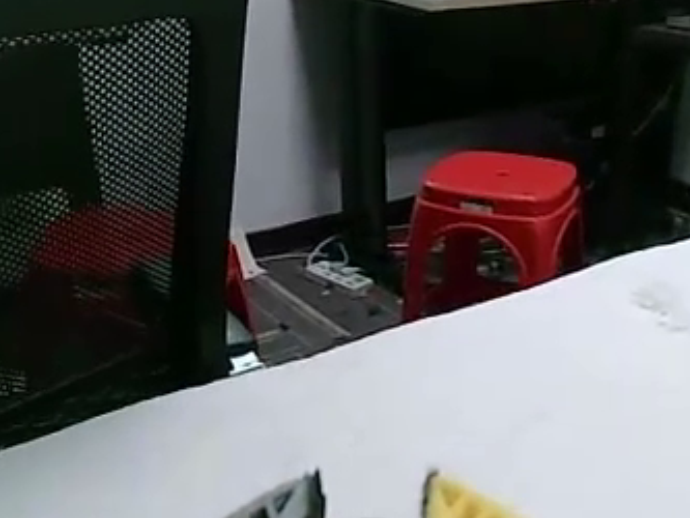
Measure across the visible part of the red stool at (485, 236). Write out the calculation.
Physical span ≈ 36.6 cm
Edge pixels: (409, 236), (581, 236)
Apparent span = 581 − 409 = 172 px
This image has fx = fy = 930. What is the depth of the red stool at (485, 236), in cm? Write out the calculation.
Distance = focal length × physical span ÷ apparent span = 930 × 36.6 ÷ 172 = 197.9 cm
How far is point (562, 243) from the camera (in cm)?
192.2
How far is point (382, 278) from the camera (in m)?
2.580
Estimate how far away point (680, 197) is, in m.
2.860
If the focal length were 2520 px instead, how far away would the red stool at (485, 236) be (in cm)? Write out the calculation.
Distance = focal length × physical span ÷ apparent span = 2520 × 36.6 ÷ 172 = 536.2 cm
